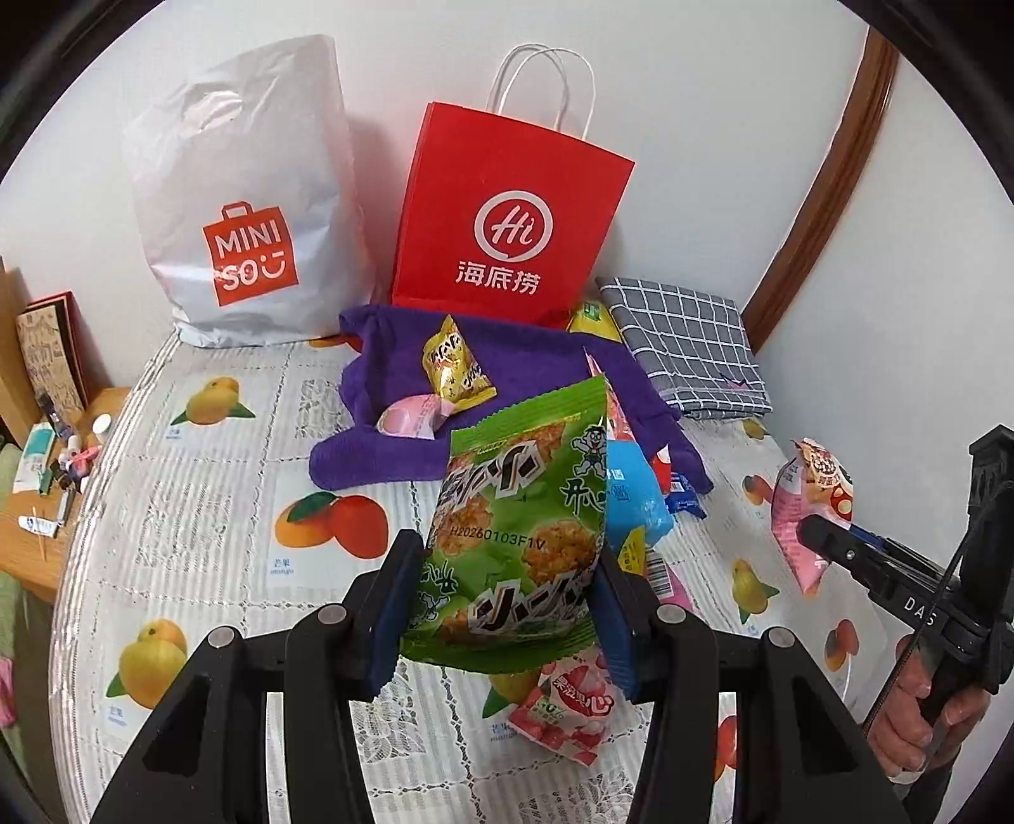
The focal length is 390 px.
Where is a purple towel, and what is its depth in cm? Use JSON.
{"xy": [526, 362], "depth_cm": 45.4}
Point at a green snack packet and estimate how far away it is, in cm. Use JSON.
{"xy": [519, 519], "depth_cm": 10.2}
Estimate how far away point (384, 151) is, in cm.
34.7
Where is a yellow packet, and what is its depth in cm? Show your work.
Location: (455, 376)
Endpoints: (430, 380), (472, 355)
Size in pixels = √((472 - 430)² + (380 - 355)²) = 49 px
True size ≈ 4.7 cm
Depth = focal length · true size / size in pixels = 390 · 4.7 / 49 = 37.4 cm
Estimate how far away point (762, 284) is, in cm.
61.3
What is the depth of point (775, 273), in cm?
57.8
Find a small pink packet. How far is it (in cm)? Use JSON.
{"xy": [564, 714], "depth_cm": 18.2}
